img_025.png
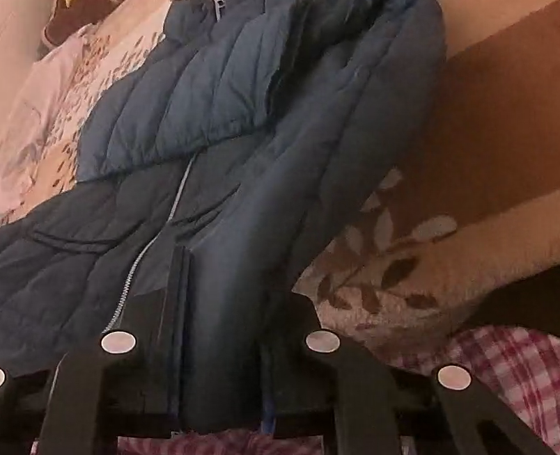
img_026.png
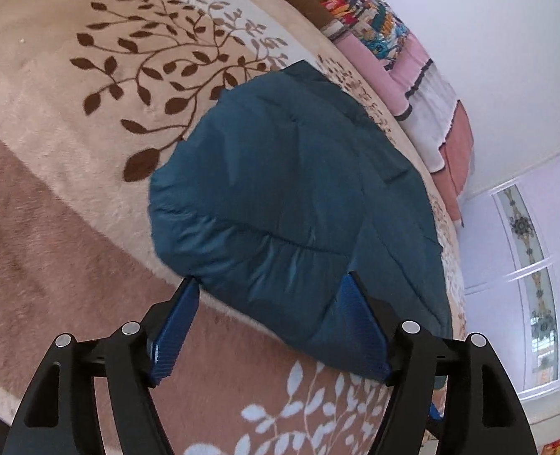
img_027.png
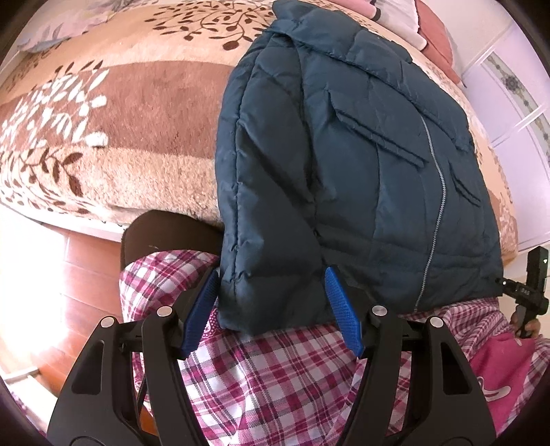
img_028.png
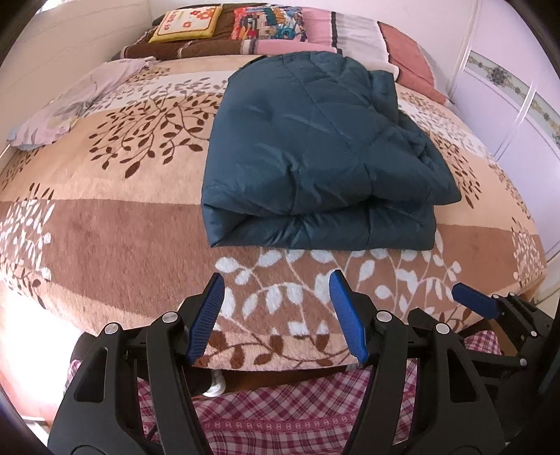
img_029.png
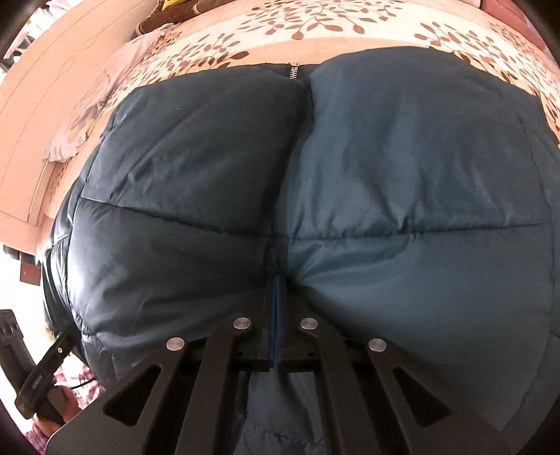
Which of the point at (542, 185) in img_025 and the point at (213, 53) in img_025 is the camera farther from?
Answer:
the point at (213, 53) in img_025
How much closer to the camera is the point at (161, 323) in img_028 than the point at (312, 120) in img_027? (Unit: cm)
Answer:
10.1 cm
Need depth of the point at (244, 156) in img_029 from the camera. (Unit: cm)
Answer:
10.7 cm
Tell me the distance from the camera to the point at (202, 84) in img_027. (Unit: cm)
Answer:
18.0 cm
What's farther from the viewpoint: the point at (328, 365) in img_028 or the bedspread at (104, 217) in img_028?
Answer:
the bedspread at (104, 217) in img_028
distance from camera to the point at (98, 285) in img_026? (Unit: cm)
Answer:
12.0 cm
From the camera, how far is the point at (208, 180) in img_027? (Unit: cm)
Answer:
16.2 cm
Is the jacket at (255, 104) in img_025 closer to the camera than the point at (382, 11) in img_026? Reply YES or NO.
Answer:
YES
